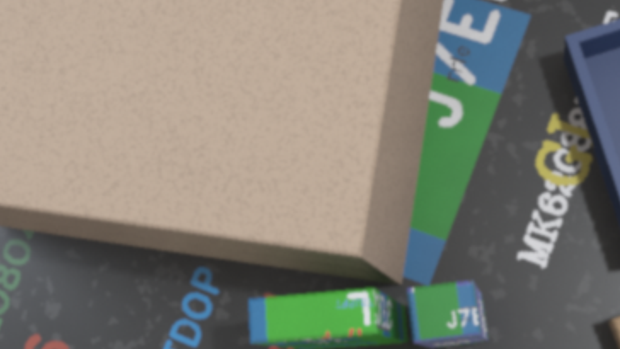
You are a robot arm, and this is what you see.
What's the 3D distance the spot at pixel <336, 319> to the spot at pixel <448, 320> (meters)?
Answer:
0.032 m.
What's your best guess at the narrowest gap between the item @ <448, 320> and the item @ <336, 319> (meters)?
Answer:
0.007 m.
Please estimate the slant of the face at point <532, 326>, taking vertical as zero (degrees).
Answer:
90°.
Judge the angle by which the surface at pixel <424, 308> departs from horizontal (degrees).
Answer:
0°.
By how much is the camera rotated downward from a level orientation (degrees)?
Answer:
73°.
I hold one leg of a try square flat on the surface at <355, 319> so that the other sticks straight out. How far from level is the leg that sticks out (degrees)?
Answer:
90°.
